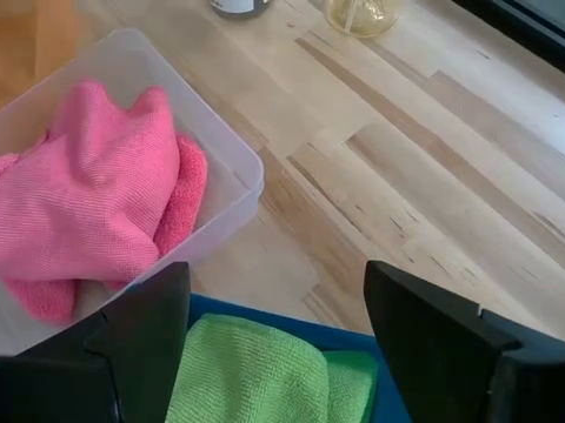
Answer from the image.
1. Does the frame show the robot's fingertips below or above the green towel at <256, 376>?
above
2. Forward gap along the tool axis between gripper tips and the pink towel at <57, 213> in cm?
13.0 centimetres
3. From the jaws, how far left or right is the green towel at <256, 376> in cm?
0.5 centimetres to the left
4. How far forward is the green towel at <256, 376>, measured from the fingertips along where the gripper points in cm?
5.7 centimetres
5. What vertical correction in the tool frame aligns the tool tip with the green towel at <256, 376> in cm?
9.1 centimetres down
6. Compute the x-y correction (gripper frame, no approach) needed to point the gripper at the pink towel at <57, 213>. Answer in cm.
13.1 centimetres to the left / 2.9 centimetres down
